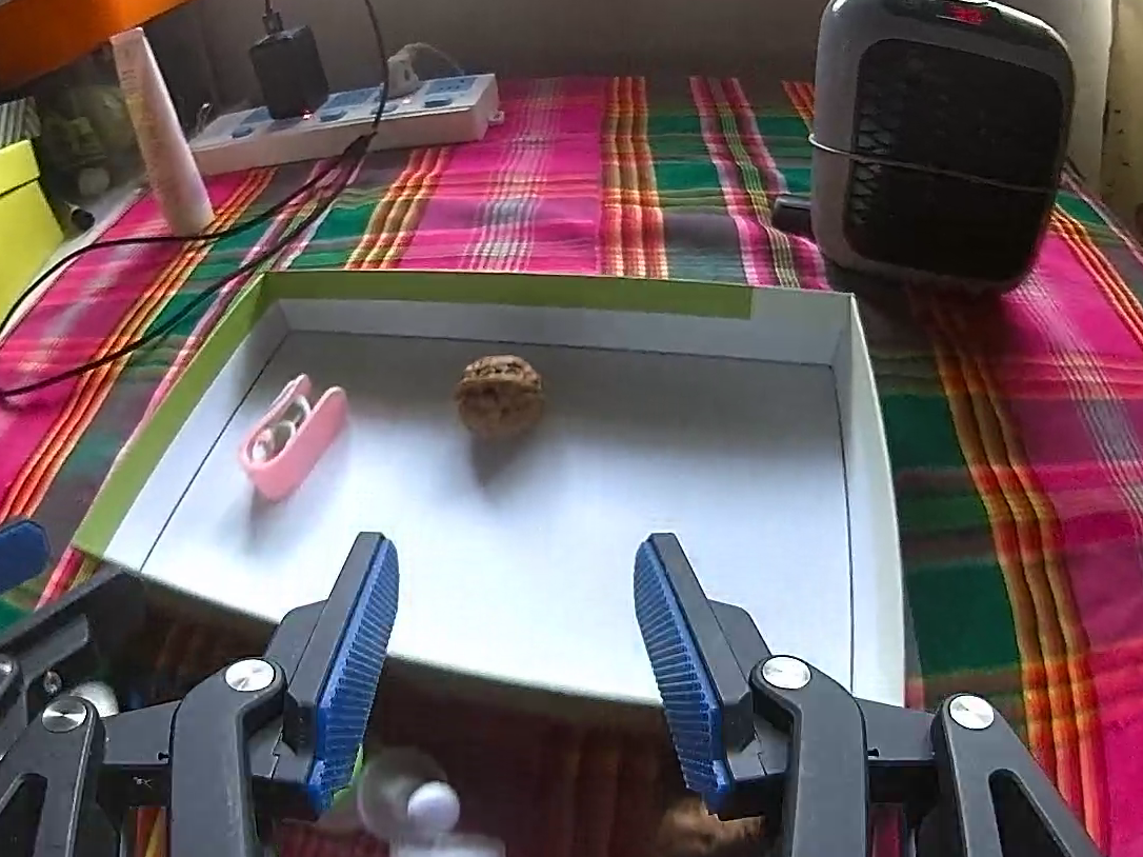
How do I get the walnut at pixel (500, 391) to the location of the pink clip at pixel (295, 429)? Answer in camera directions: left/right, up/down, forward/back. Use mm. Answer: 75 mm left, 14 mm down, 13 mm forward
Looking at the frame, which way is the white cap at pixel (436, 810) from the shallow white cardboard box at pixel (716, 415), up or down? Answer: down
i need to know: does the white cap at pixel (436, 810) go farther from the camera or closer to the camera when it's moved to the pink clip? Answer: farther
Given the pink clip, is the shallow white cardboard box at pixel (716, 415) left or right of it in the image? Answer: right
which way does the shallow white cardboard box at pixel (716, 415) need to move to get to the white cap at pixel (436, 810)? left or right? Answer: left
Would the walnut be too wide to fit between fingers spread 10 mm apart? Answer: yes
